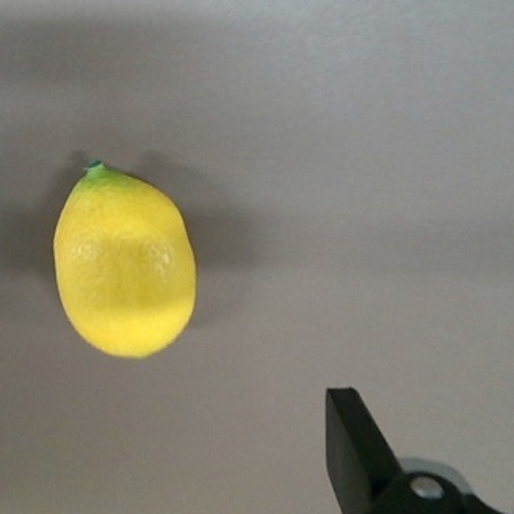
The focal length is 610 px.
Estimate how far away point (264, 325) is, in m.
0.30
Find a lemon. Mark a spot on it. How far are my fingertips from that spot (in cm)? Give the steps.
Where the fingertips would meet: pixel (149, 397), depth ≈ 16.4 cm
Lemon: pixel (124, 256), depth ≈ 23.7 cm
Forward = object depth - fingertip depth = 23.7 - 16.4 = 7.3 cm
Right of the fingertips ≈ -1.4 cm
Down from the fingertips ≈ -2.9 cm
Straight-line distance = √(forward² + right² + down²) = √(7.3² + (-1.4)² + (-2.9)²) = 8.0 cm
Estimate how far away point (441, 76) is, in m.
0.27
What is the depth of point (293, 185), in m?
0.28
